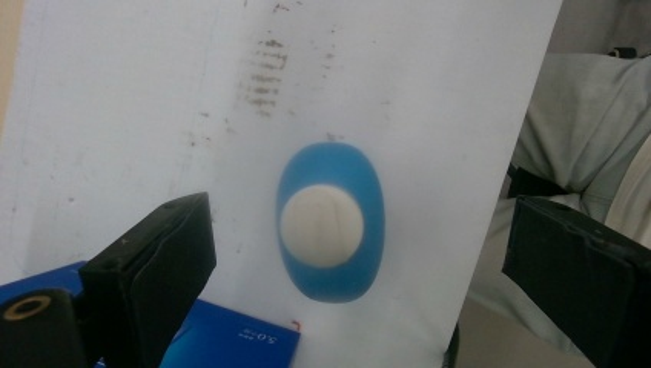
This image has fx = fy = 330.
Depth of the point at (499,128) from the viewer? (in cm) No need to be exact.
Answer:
It's 30 centimetres away.
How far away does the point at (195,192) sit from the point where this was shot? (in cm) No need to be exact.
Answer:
About 34 centimetres.
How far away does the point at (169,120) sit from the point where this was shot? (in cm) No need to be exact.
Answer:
Approximately 33 centimetres.
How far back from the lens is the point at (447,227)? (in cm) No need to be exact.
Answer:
It's 31 centimetres away.
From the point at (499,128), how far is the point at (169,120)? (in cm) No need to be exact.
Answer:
roughly 32 centimetres
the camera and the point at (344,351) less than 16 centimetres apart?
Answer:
No
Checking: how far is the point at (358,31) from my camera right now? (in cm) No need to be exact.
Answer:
Estimated at 31 centimetres.
